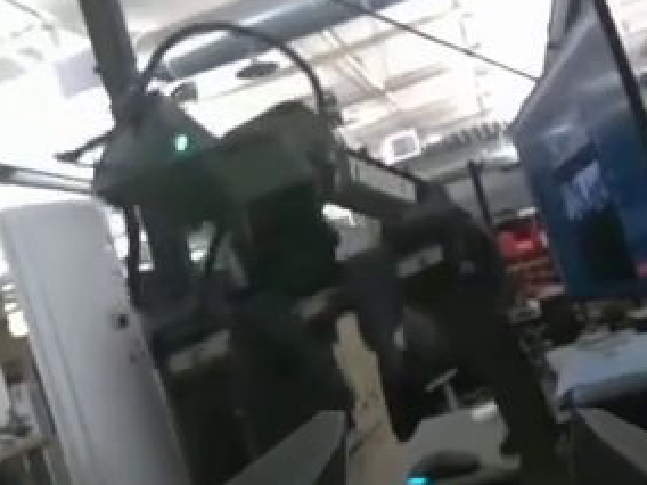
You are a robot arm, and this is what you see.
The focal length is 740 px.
Tell me how much more distant point x=78, y=249 is than point x=593, y=37. It's 3.6 m deeper.
Tell me how much more distant point x=629, y=7 is than point x=586, y=374. It's 3.5 m deeper.
Tell me how much more distant point x=108, y=385 is than point x=554, y=251. It's 3.0 m deeper.
Camera distance of point x=199, y=83? 4.2 m.
From point x=593, y=37, how far is point x=78, y=249? approx 4.1 m
How far is point x=199, y=83 from point x=629, y=7? Best guess: 2.7 m.
